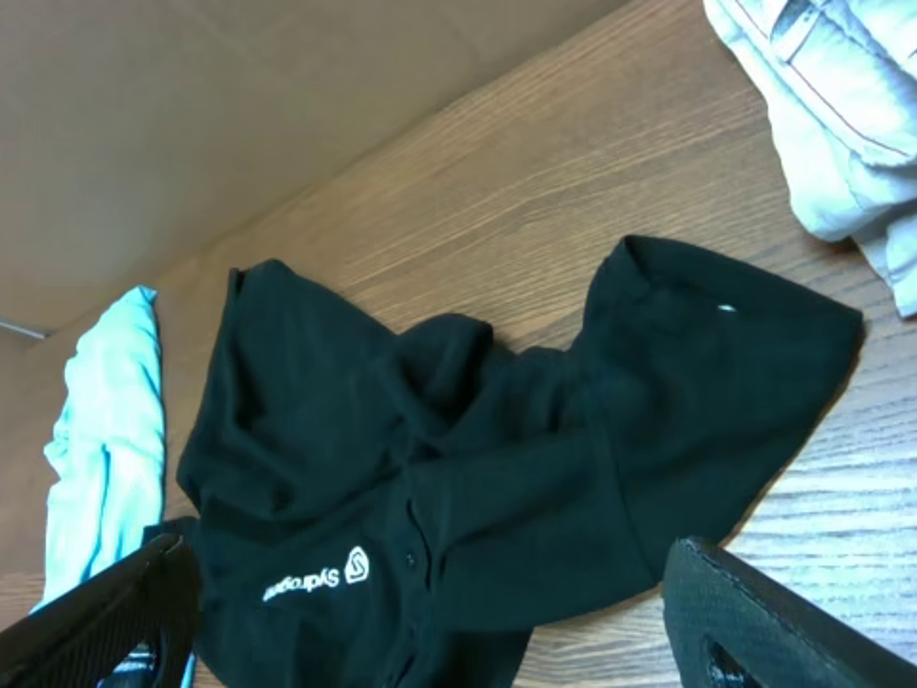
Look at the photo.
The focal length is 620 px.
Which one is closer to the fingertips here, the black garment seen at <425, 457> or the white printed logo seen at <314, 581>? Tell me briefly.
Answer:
The black garment — that one's closer.
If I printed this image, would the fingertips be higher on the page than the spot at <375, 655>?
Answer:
Yes.
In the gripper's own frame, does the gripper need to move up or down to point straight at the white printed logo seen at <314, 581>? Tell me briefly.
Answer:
It's down.
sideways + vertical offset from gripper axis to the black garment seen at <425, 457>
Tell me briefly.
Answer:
Shift 0.4 cm to the left and 13.2 cm down.
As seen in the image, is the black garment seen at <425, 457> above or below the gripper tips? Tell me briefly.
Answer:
In the image, the black garment seen at <425, 457> is above the gripper tips.
